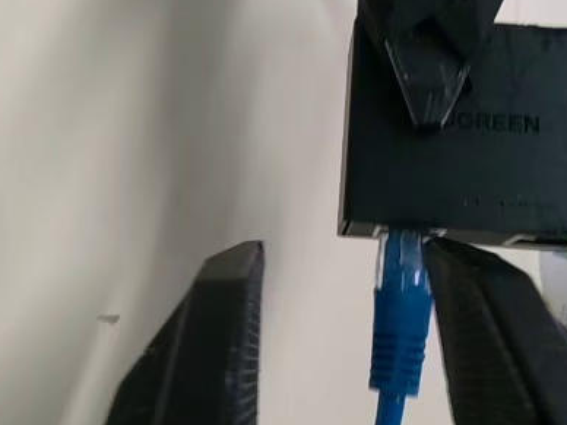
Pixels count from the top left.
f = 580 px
Operator: Camera distance of the spot at pixel <164, 28>? Tell me briefly.
Robot: 19.3 centimeters.
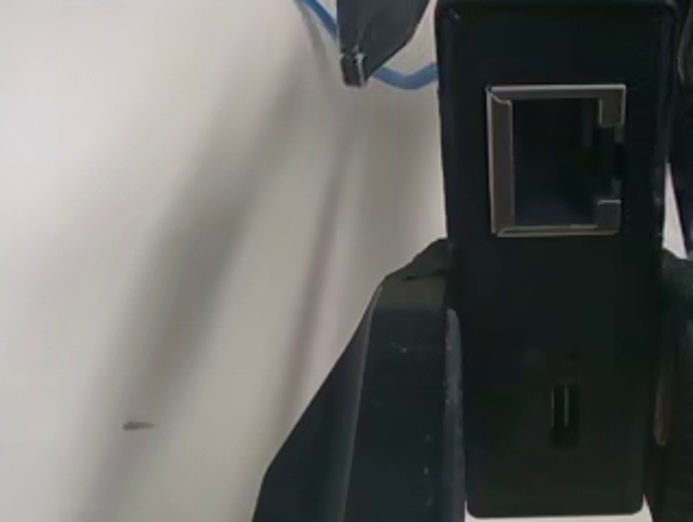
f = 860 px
Operator: Camera distance of the spot at pixel <576, 473>? Tell me briefly.
Robot: 9.1 centimeters.
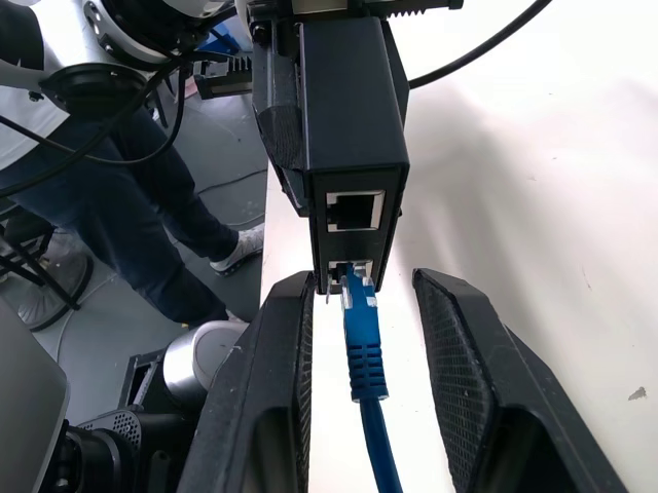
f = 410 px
Operator: Camera distance of the spot at pixel <294, 108>? Tell me briefly.
Robot: 10.5 centimeters.
